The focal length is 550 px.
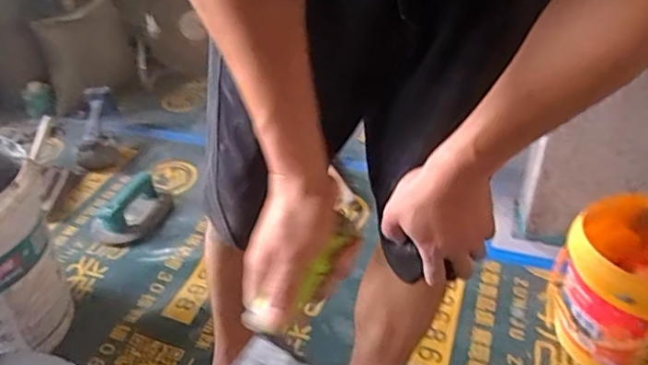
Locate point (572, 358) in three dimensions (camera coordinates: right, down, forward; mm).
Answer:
(431, 310, 1022)

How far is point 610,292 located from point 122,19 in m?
1.727

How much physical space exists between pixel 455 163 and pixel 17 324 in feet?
2.727

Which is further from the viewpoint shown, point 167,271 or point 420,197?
point 167,271

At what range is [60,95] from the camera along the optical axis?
5.644 ft

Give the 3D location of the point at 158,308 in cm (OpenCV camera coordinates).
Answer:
(-34.9, 26.4, 110.8)

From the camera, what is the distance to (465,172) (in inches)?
20.26

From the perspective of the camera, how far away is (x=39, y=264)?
94.2 cm

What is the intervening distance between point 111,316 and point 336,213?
0.831 metres

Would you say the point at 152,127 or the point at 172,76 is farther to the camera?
the point at 172,76

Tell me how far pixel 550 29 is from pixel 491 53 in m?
0.118

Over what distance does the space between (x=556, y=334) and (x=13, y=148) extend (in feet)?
3.506

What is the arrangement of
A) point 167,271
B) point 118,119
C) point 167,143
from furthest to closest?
point 118,119 → point 167,143 → point 167,271

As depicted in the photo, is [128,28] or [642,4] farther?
[128,28]

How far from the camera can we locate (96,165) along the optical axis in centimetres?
152.9

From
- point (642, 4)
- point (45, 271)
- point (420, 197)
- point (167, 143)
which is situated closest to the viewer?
point (642, 4)

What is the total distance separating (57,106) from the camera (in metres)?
1.713

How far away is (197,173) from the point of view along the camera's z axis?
1495 millimetres

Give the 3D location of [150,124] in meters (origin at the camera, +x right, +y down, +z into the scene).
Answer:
(-0.589, -0.196, 1.787)

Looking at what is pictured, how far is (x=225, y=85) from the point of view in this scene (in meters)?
0.604

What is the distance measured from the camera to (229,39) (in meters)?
0.415

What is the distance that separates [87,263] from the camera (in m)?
1.199

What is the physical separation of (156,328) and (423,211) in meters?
0.723
